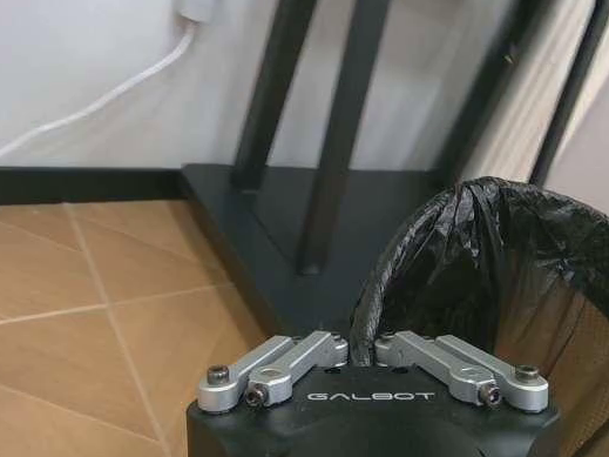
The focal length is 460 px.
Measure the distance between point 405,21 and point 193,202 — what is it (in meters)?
0.549

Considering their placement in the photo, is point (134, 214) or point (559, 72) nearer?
point (134, 214)

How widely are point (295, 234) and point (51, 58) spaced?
1.323ft

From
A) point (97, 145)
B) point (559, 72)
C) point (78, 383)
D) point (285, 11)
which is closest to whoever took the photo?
point (78, 383)

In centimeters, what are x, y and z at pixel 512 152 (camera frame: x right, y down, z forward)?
(51.4, -18.9, 111.5)

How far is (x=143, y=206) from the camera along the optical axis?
2.635ft

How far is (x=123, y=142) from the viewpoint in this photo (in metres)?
0.742

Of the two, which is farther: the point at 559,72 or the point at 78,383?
the point at 559,72

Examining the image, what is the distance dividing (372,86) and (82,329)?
0.697 meters

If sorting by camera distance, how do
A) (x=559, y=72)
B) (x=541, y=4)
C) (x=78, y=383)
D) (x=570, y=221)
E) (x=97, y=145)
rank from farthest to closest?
(x=559, y=72) > (x=541, y=4) > (x=97, y=145) > (x=78, y=383) > (x=570, y=221)

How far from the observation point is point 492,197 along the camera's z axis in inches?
9.18

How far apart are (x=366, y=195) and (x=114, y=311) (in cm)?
51.4

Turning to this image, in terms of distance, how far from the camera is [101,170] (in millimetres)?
743

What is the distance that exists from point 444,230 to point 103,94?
24.38 inches

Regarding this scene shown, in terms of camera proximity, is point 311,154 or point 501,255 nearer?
point 501,255

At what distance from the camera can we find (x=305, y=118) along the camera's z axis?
90.9cm

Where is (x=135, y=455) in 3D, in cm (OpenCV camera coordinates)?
(-16.2, 21.8, 45.7)

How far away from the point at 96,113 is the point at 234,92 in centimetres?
21.8

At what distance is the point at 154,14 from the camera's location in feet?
2.142

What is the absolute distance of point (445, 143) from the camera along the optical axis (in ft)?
3.980

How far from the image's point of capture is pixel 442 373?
0.462 ft

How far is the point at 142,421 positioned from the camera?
487 millimetres

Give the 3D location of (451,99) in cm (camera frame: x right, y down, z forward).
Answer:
(36.2, -31.9, 112.0)
